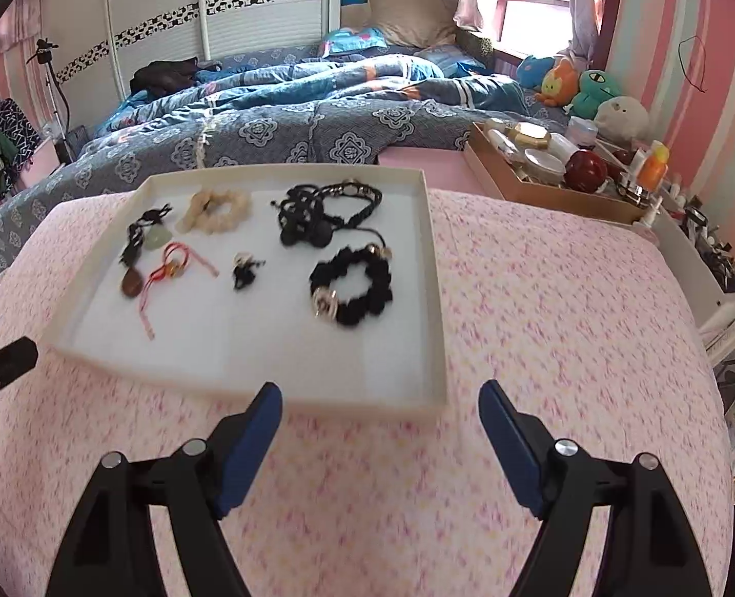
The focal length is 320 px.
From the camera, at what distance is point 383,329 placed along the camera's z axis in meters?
0.221

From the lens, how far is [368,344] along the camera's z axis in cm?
21.4

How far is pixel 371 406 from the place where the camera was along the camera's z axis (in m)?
0.155

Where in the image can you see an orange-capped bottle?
(655, 166)

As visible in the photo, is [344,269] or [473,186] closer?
[344,269]

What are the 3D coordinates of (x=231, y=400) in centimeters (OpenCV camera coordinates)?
(-8.8, 6.6, 18.4)

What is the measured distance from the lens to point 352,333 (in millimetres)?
219

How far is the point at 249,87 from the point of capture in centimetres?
106.0

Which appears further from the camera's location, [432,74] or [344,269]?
[432,74]

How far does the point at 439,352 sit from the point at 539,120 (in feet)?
2.526

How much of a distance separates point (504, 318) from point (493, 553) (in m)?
0.172

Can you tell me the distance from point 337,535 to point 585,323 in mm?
253

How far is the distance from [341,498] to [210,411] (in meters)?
0.099

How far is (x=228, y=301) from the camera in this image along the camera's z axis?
0.232 metres

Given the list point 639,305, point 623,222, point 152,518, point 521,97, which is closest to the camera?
point 152,518

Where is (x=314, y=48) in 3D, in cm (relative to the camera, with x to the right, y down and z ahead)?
(-37.8, -169.8, 163.0)

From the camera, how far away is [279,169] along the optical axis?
30.2 centimetres

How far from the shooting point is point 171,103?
110.0 centimetres
